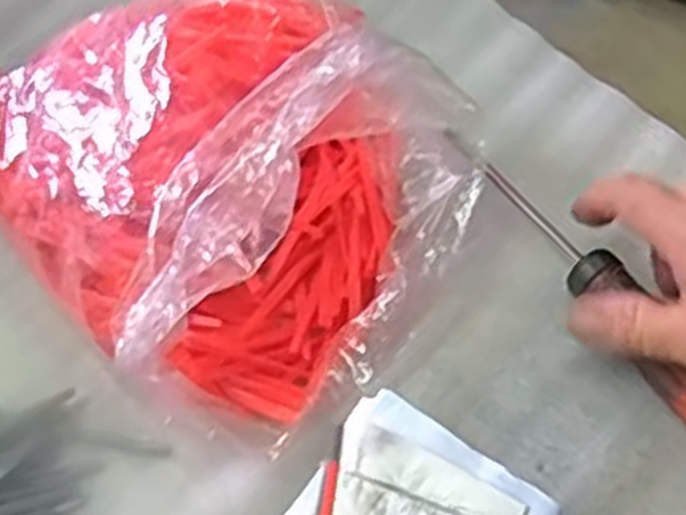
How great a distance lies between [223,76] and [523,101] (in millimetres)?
159

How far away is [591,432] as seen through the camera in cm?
38.2

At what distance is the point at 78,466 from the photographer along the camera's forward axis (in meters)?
0.375

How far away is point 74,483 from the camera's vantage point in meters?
0.372

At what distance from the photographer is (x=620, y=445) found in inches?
14.86

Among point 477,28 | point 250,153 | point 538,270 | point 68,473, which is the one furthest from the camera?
point 477,28

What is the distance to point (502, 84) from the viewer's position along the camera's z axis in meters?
0.492

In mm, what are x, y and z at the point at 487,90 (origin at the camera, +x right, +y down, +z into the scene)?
(73, -83, 492)

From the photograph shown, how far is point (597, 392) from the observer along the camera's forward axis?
0.395 metres

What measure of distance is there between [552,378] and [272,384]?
11.7 cm

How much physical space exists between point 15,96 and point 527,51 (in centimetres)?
24.9

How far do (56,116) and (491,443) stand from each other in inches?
8.80

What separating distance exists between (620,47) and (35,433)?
0.355 meters

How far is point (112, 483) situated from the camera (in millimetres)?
372

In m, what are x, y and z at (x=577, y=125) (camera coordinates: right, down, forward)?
(0.114, -0.064, 0.474)

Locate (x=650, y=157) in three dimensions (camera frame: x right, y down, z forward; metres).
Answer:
(0.146, -0.047, 0.462)

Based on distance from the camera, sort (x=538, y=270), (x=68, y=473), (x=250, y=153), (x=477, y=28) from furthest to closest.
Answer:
(x=477, y=28)
(x=538, y=270)
(x=68, y=473)
(x=250, y=153)

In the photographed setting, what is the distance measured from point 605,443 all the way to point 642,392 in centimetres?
2.9

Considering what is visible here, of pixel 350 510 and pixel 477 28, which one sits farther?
pixel 477 28

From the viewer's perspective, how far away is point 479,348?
406mm

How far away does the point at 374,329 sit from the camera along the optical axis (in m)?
0.383

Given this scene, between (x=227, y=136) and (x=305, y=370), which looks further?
(x=305, y=370)

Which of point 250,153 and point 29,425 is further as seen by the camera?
point 29,425
